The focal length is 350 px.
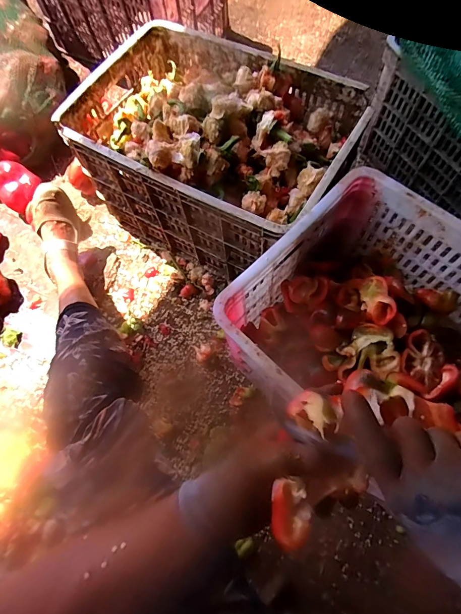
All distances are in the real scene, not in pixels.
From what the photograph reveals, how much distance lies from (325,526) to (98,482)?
1.476 ft

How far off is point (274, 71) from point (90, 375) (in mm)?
641

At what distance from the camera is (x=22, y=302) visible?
0.840m

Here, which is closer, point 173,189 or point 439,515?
point 439,515

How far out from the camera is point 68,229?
795mm

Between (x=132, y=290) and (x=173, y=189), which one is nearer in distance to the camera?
(x=173, y=189)

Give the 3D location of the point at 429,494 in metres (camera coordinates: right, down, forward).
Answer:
(0.139, 0.131, 0.243)

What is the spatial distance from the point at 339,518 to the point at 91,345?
1.781 ft

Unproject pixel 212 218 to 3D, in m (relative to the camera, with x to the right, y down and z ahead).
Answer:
(-0.034, -0.162, 0.634)

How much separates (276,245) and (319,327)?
0.175 m

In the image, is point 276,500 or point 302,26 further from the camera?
point 302,26

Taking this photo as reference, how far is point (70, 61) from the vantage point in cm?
118.0

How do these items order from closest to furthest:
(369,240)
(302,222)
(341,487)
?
(341,487)
(302,222)
(369,240)

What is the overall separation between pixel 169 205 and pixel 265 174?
194 mm

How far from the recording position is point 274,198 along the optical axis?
636mm

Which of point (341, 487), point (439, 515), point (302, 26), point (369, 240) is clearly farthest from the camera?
point (302, 26)

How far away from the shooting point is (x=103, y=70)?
70.2 cm

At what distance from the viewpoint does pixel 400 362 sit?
56.6cm

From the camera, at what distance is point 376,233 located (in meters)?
0.642

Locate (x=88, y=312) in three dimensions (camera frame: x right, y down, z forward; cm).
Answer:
(-24.8, 0.9, 60.5)

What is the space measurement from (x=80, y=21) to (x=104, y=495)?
4.281 ft

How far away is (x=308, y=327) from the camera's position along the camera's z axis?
61.6 centimetres

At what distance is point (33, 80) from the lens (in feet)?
3.016
